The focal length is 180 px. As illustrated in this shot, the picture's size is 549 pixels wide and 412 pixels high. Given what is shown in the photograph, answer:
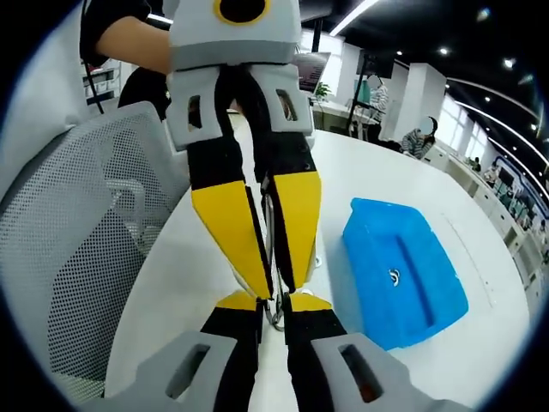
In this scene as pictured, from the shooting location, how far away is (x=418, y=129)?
151.0 centimetres

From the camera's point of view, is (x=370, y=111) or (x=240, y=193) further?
(x=370, y=111)

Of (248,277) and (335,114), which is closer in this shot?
(248,277)

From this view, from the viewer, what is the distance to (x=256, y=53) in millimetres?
78

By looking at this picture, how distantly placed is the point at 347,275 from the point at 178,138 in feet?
0.63

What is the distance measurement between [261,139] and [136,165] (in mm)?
223

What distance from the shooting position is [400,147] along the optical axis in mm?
1726

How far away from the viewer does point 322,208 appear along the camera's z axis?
10.44 inches

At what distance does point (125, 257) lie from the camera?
16.1 cm

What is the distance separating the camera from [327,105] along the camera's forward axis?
2146 mm

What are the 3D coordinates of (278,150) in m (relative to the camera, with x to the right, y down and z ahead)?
(0.001, -0.025, 0.076)

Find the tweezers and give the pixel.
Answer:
[268,235]

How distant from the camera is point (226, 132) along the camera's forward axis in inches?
2.86

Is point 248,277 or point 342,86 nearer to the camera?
point 248,277

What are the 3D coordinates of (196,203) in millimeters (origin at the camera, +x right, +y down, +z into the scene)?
(-29, -2, 60)

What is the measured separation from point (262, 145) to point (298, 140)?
0.057 feet

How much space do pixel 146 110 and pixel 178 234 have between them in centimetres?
18.7

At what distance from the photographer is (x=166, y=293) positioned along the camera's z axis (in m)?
0.13
